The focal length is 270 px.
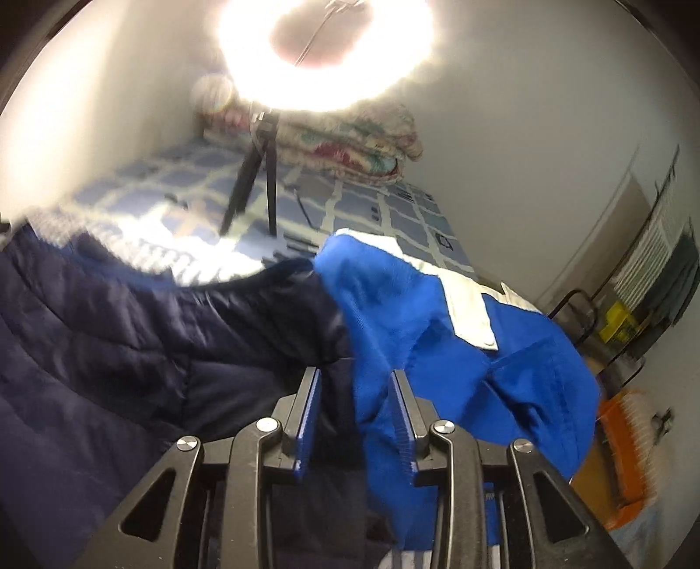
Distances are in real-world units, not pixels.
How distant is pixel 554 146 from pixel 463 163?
2.039 ft

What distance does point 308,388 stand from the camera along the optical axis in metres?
0.097

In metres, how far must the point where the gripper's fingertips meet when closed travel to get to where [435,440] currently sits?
0.063

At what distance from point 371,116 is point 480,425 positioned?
2.851 ft

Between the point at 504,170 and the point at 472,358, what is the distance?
1447 mm

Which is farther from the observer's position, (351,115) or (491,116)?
(491,116)

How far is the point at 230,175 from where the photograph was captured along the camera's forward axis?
0.517m

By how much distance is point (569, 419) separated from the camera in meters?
0.176

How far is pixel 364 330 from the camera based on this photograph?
18.5cm

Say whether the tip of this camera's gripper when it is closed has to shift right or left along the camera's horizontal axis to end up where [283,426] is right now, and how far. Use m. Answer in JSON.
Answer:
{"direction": "left", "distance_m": 0.022}

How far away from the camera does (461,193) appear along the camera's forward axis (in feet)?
4.290

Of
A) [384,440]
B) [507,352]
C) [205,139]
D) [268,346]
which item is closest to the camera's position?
[384,440]

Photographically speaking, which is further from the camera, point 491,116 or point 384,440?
point 491,116

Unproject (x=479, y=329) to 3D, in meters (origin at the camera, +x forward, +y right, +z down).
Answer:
(0.254, 0.131, 0.031)

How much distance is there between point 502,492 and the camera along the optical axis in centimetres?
5.5

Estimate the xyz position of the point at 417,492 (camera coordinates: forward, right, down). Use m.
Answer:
(0.129, 0.040, 0.116)

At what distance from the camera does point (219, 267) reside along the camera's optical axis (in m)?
0.325

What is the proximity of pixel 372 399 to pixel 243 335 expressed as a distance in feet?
0.332

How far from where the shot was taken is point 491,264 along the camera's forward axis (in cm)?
159.3

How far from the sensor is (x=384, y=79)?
0.271m

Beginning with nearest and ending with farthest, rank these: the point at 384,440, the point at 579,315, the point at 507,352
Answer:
the point at 384,440
the point at 507,352
the point at 579,315

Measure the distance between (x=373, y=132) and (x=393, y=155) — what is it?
0.349 ft

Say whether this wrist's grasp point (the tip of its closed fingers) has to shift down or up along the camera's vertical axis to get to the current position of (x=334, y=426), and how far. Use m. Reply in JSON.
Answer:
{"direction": "down", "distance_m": 0.037}

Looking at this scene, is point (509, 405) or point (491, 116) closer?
point (509, 405)

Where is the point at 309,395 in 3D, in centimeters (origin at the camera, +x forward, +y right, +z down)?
(9.4, -1.5, 3.5)

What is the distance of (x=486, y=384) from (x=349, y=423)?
0.129 metres

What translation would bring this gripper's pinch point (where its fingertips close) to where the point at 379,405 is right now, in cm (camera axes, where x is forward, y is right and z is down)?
(2.3, 1.6, 2.7)
